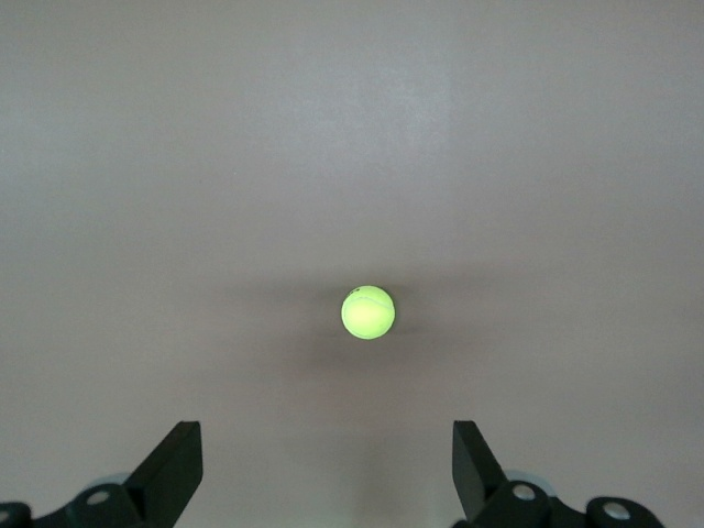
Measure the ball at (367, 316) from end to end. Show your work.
Actual span: about 6.5 cm
Edge pixels: (367, 285), (367, 339)
Span in the image = 339 - 285 = 54 px
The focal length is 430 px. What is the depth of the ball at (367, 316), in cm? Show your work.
Distance = focal length * actual span / span in the image = 430 * 6.5 / 54 = 51.8 cm
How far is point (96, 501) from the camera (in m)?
0.103
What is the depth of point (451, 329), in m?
0.559
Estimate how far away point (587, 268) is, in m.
0.533
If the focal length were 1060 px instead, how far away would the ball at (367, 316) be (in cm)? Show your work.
Distance = focal length * actual span / span in the image = 1060 * 6.5 / 54 = 127.6 cm
